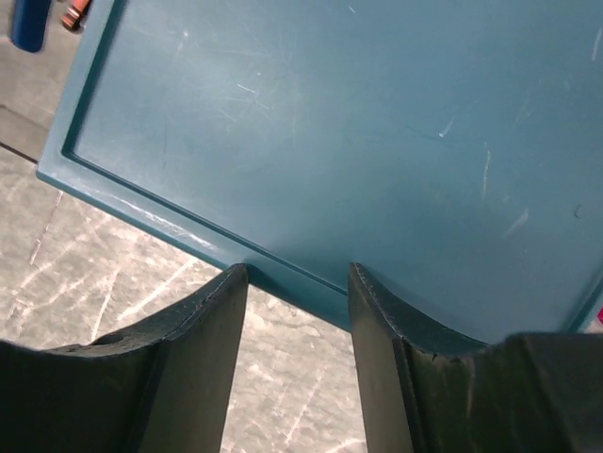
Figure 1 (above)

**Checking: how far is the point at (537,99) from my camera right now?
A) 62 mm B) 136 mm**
B) 136 mm

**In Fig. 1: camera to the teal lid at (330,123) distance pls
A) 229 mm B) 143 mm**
B) 143 mm

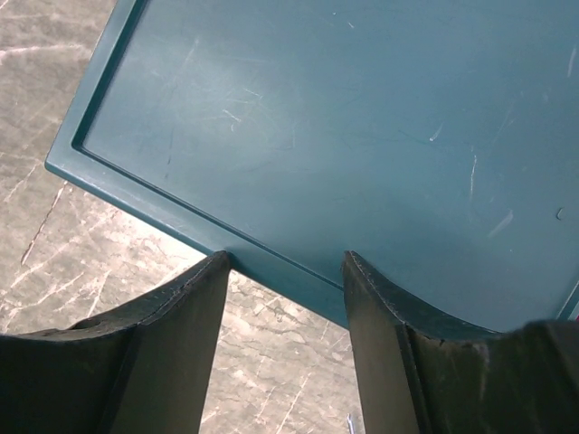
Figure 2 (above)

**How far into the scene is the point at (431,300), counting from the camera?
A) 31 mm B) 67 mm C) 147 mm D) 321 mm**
C) 147 mm

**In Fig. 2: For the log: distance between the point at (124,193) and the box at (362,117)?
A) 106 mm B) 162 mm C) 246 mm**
A) 106 mm

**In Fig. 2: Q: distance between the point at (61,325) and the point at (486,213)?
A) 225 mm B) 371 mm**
B) 371 mm

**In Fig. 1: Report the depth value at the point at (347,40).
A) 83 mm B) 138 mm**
B) 138 mm

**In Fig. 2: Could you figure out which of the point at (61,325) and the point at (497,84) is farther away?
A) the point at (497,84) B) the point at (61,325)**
B) the point at (61,325)

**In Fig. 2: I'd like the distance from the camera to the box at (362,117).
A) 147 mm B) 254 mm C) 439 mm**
A) 147 mm

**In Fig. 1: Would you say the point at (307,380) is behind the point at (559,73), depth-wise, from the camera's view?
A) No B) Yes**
B) Yes

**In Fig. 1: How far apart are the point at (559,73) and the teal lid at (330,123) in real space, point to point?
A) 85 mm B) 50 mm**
A) 85 mm

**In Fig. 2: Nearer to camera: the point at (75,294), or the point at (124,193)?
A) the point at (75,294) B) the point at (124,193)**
B) the point at (124,193)

